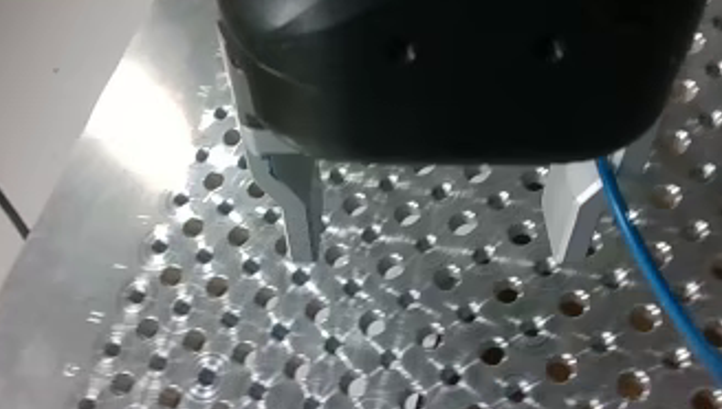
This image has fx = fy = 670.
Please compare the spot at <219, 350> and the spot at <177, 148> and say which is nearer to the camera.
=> the spot at <219, 350>
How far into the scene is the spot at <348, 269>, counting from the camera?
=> 229mm
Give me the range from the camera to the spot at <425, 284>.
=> 219mm
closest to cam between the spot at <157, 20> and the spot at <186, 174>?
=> the spot at <186, 174>
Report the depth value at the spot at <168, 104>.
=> 286mm
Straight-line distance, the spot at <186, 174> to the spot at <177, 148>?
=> 14mm
